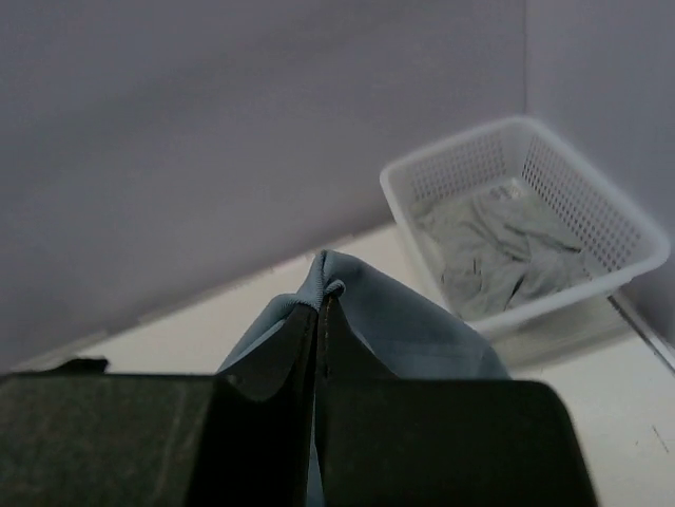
Let me know the depth of the point at (325, 357). Answer in a sentence.
Answer: Seen from the camera, the point at (325, 357) lies at a depth of 0.090 metres.
What is the depth value of the point at (647, 362)? Answer in a sentence.
Answer: The z-distance from the camera to the point at (647, 362) is 0.472 metres.
Camera distance of the point at (23, 175)? Answer in a sentence.
Answer: The estimated depth of the point at (23, 175) from the camera is 0.581 metres.
